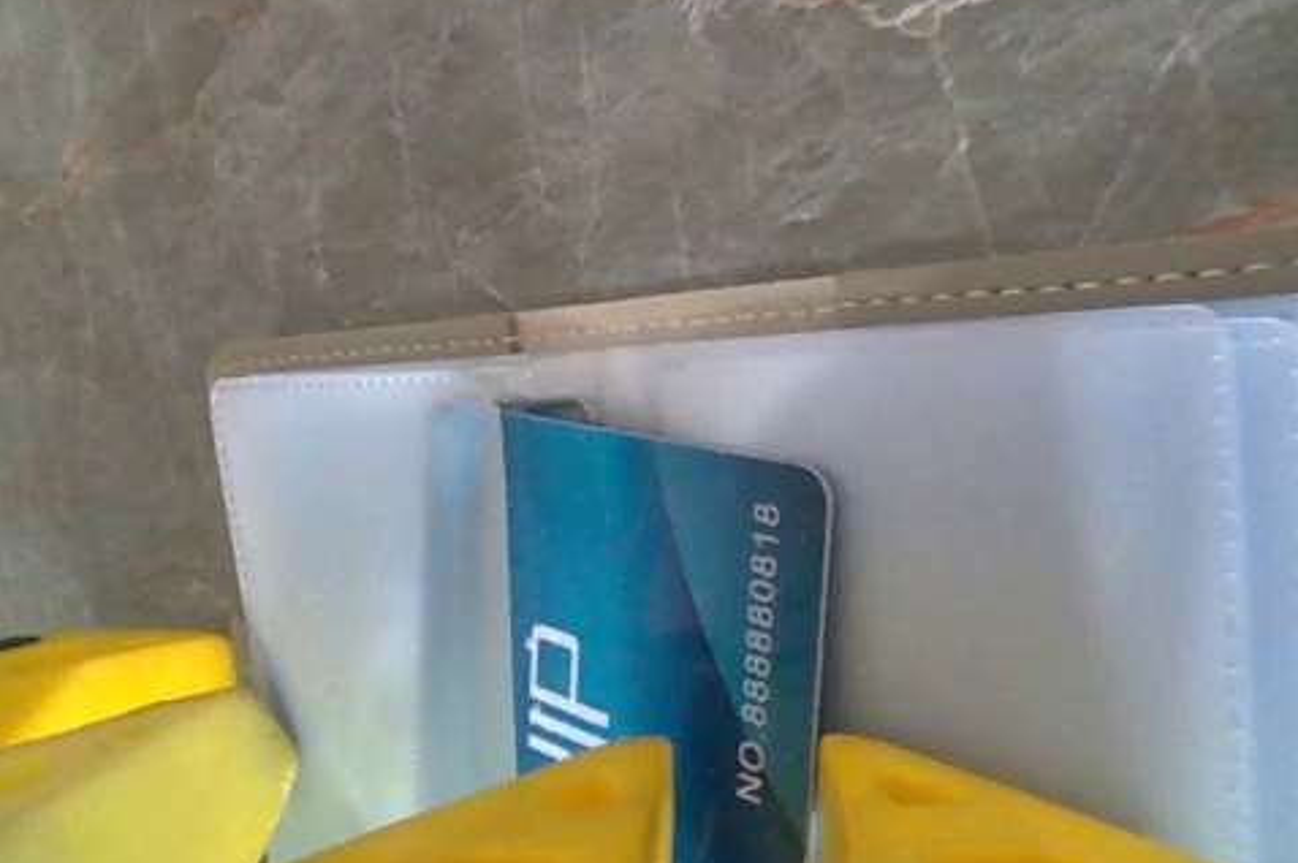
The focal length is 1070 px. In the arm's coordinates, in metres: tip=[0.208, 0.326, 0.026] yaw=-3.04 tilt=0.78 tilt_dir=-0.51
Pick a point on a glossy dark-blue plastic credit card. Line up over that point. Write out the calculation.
Glossy dark-blue plastic credit card: pixel (669, 592)
Spot straight below the gripper: (761, 783)
Error right in the picture ~ -0.010 m
Error up in the picture ~ 0.016 m
Picture right, in the arm's axes = (cos(yaw), sin(yaw)) = (cos(-3.04), sin(-3.04)) = (-0.995, -0.101)
Picture up, in the arm's axes = (-sin(yaw), cos(yaw)) = (0.101, -0.995)
Move = error right * picture right + error up * picture up = -0.010 * (-0.995, -0.101) + 0.016 * (0.101, -0.995) = (0.012, -0.015) m
Goal = tip + move = (0.208, 0.326) + (0.012, -0.015) = (0.220, 0.311) m
Distance to move = sqrt(0.012**2 + (-0.015)**2) = 0.019 m
Already lined up (within 0.02 m)? 0.019 < 0.02, so yes
